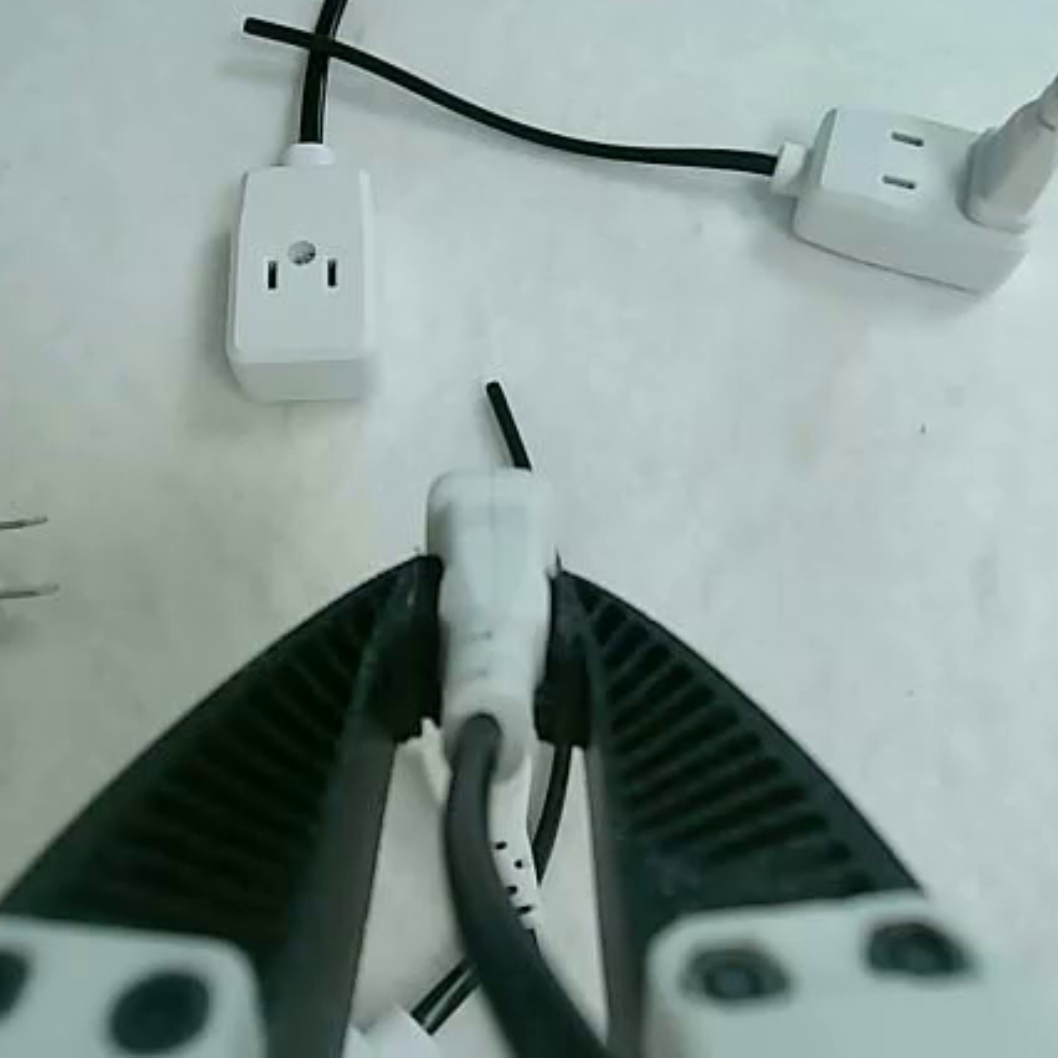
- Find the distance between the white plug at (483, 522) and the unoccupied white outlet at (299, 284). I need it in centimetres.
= 10.9
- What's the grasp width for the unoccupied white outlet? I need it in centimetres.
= 2.8
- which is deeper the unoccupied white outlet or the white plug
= unoccupied white outlet
